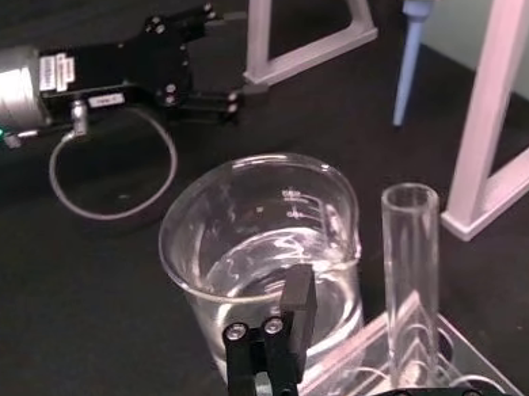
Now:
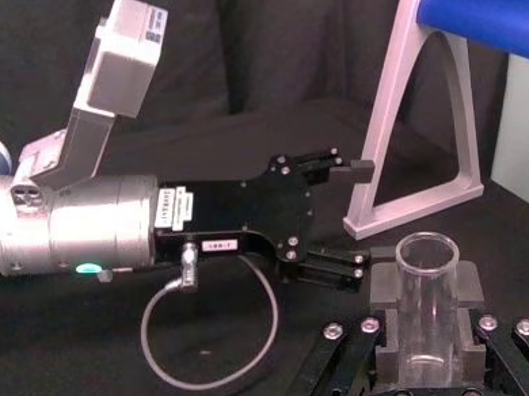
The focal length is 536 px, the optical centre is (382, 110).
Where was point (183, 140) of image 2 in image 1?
[88, 21]
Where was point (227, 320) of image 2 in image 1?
[141, 169]
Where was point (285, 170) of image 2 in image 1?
[160, 28]
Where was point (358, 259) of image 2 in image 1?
[232, 97]
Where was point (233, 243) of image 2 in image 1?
[119, 97]
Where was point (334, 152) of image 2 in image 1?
[208, 8]
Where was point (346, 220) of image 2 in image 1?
[246, 74]
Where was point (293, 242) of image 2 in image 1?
[171, 88]
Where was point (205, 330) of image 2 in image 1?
[122, 179]
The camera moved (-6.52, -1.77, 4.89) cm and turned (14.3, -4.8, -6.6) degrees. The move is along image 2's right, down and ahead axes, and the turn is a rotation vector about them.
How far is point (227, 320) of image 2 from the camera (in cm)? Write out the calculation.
In image 1: (141, 169)
Lens distortion: small
Without the rotation = (141, 169) rotated by (-14.3, 4.8, 6.6) degrees = (169, 279)
Parallax in x = 169 - 227 = -58 px
Pixels from centre = 169 - 382 = -213 px
Depth = (focal length * move right - pixels from centre * move ahead) / parallax = (536 * (-6.52) - (-213) * 4.89) / (-58) = (-3494.72 - (-1041.57)) / (-58) = -2453.15 / (-58) = 42.3 cm
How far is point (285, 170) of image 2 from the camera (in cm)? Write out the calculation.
In image 1: (160, 28)
Lens distortion: small
Without the rotation = (160, 28) rotated by (-14.3, 4.8, 6.6) degrees = (216, 141)
Parallax in x = 216 - 285 = -69 px
Pixels from centre = 216 - 382 = -166 px
Depth = (focal length * move right - pixels from centre * move ahead) / parallax = (536 * (-6.52) - (-166) * 4.89) / (-69) = (-3494.72 - (-811.74)) / (-69) = -2682.98 / (-69) = 38.9 cm
